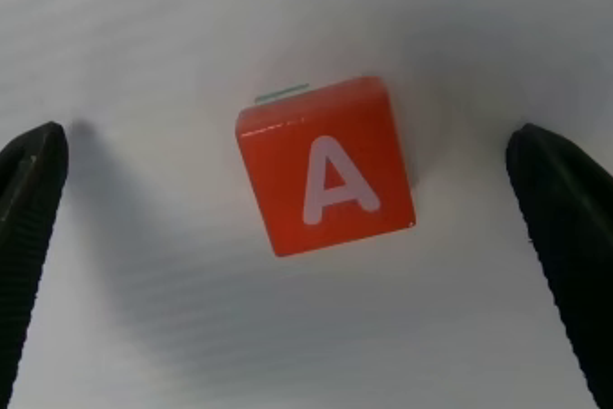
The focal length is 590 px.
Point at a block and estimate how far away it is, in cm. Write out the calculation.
Pixel: (320, 149)
Edge pixels: (252, 183), (400, 148)
Span in the image = √((400 - 252)² + (183 - 148)²) = 152 px
Physical span ≈ 2.9 cm
Distance from the camera = focal length · physical span / span in the image = 590 · 2.9 / 152 = 11.3 cm
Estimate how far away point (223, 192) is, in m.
0.133
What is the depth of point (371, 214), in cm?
11.6
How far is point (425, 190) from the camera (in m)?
0.129
